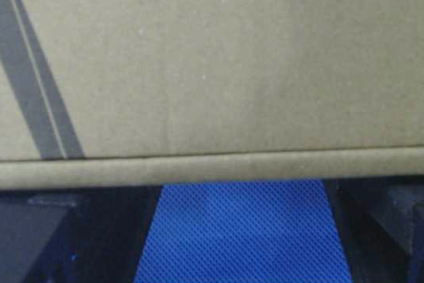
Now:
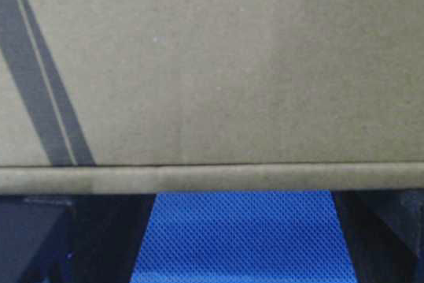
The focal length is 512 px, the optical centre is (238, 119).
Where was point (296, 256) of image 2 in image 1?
[305, 273]
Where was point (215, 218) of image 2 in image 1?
[221, 237]
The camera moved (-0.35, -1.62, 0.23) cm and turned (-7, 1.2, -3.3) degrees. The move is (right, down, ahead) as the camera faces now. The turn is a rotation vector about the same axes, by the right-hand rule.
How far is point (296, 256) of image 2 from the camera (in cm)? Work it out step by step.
Match in image 1: (305, 273)
Lens distortion: small
Without the rotation = (305, 273) rotated by (7, -1.2, 3.3) degrees = (285, 210)
Disparity in y = 210 − 256 = -46 px
Pixels from centre = 210 − 119 = 91 px
Depth = (focal length × move down − pixels from centre × move ahead) / disparity = (512 × (-1.62) − 91 × 0.23) / (-46) = (-829.44 − 20.93) / (-46) = -850.37 / (-46) = 18.5 cm
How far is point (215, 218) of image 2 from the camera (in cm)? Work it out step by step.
Match in image 1: (221, 237)
Lens distortion: small
Without the rotation = (221, 237) rotated by (7, -1.2, 3.3) degrees = (206, 171)
Disparity in y = 171 − 218 = -47 px
Pixels from centre = 171 − 119 = 52 px
Depth = (focal length × move down − pixels from centre × move ahead) / disparity = (512 × (-1.62) − 52 × 0.23) / (-47) = (-829.44 − 11.96) / (-47) = -841.4 / (-47) = 17.9 cm
